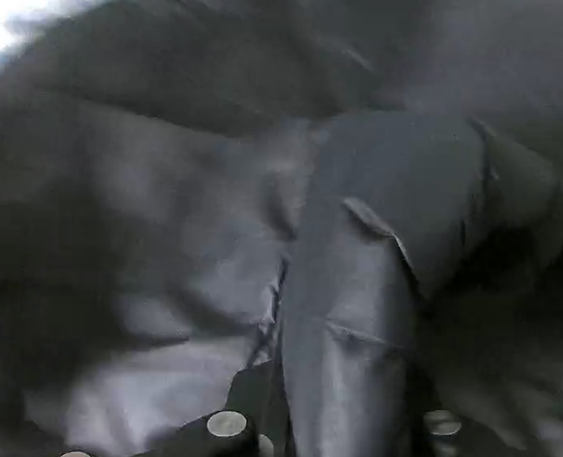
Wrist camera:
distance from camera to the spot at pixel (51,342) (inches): 8.2
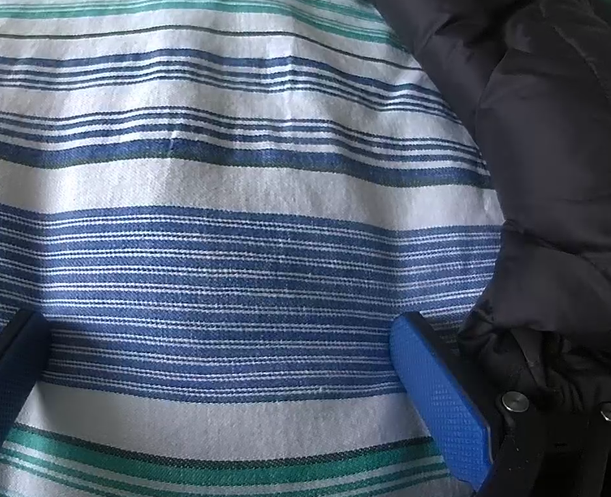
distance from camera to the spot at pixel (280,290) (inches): 3.8
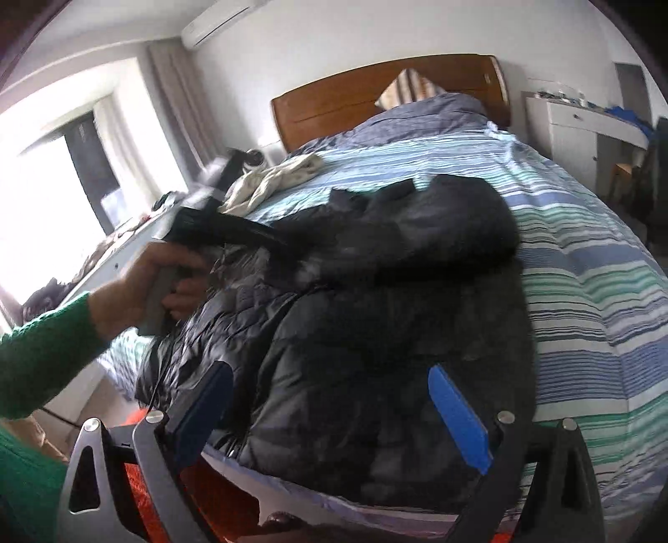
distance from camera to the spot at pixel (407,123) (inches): 49.2
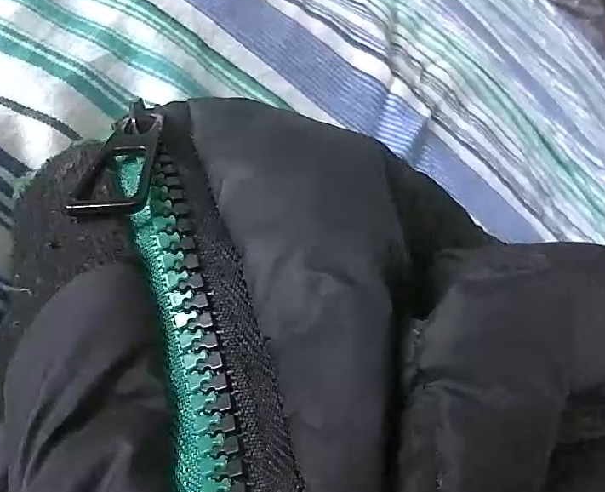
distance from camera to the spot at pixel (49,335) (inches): 3.2
